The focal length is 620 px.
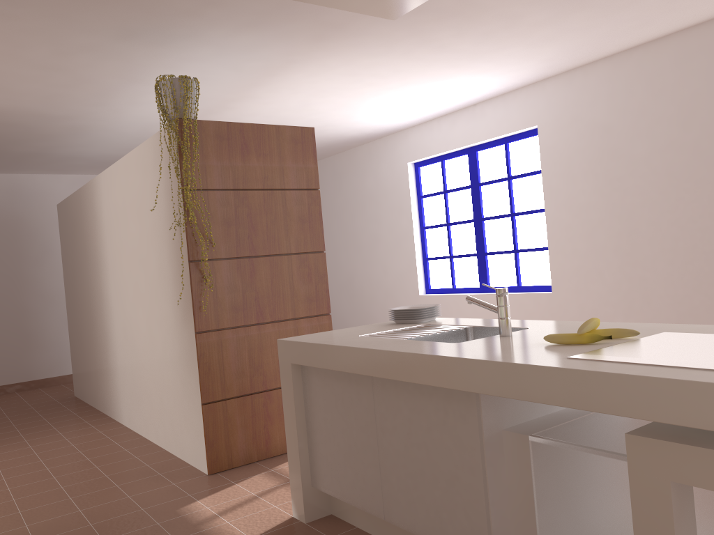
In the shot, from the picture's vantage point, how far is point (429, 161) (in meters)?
6.51

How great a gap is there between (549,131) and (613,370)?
4095 millimetres

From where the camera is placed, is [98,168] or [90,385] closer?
[90,385]

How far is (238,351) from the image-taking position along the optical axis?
3580 millimetres

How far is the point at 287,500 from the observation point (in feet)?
9.74

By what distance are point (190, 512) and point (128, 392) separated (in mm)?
2013

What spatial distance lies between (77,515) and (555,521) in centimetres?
236

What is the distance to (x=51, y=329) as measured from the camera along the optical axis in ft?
23.9

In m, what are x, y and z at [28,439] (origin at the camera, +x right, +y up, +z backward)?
(-2.49, -1.31, -4.70)

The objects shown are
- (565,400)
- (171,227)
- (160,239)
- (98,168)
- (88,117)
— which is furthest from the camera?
(98,168)

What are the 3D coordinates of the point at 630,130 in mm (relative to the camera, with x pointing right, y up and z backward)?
(2030, 1016, -4586)

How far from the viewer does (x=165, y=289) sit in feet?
12.5

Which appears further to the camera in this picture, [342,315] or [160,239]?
[342,315]

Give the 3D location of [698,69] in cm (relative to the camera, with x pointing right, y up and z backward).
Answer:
(230, 134, -416)

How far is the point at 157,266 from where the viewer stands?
3897 millimetres

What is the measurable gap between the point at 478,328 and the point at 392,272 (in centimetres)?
443

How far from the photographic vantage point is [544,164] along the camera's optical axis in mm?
5232

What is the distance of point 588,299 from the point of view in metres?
4.99

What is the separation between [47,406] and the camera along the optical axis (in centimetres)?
597

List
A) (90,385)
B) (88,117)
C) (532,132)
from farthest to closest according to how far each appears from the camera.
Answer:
(90,385), (532,132), (88,117)

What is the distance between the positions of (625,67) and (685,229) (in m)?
1.28

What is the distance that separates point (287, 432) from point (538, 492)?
4.14ft

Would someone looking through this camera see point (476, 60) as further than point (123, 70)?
Yes
